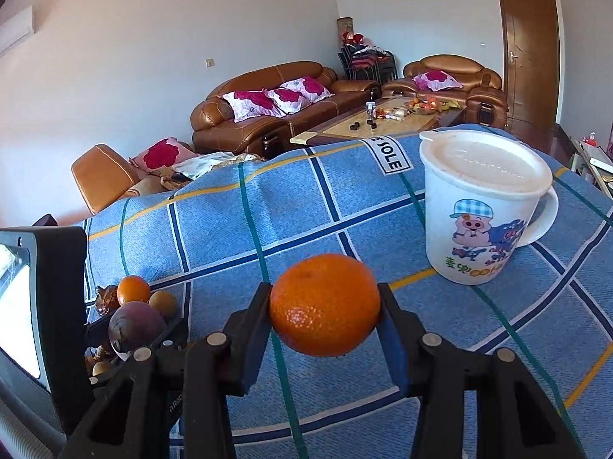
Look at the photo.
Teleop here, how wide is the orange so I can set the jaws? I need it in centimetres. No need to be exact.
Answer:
4
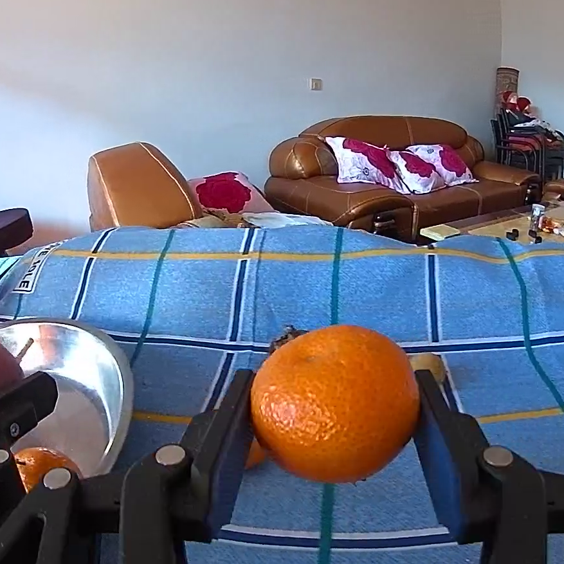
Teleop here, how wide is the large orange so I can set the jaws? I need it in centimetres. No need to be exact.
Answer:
4
